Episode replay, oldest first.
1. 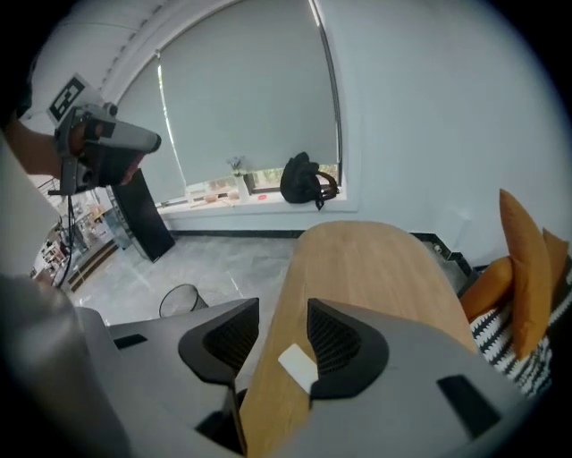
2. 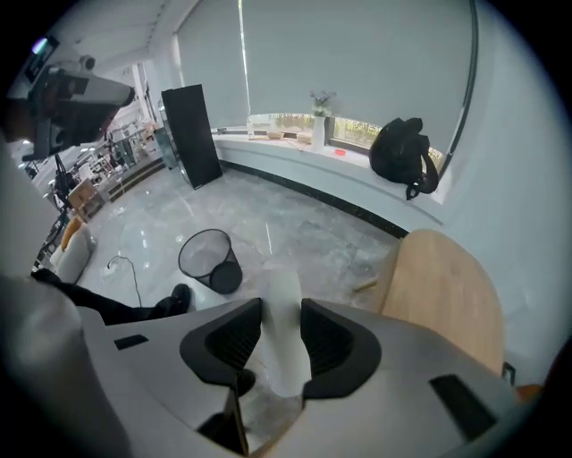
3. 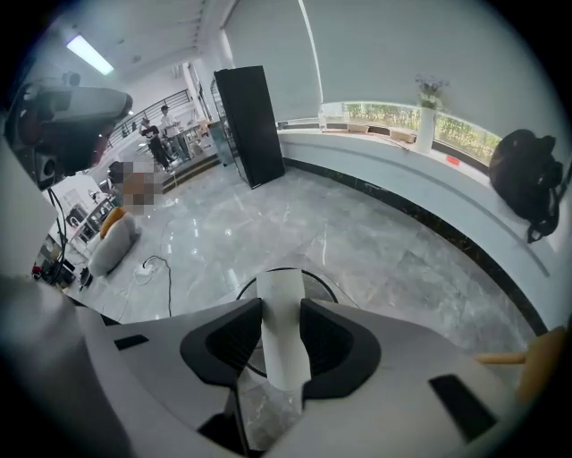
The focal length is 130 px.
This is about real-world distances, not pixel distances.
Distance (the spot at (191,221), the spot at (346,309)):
1415 mm
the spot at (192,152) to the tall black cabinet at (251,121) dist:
3529 mm
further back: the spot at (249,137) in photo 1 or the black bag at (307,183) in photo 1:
the spot at (249,137) in photo 1
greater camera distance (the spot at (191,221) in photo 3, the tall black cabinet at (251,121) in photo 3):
the spot at (191,221) in photo 3
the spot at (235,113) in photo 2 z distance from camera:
1310 mm
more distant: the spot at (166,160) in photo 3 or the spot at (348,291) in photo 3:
the spot at (166,160) in photo 3
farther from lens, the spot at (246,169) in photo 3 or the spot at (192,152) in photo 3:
the spot at (192,152) in photo 3
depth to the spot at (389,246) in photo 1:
405 mm
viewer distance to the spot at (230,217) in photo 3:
1046 mm
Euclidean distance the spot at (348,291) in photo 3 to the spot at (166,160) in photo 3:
4853 mm
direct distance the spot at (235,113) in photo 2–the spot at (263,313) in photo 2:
2023 mm
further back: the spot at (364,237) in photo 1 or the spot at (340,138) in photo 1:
the spot at (340,138) in photo 1
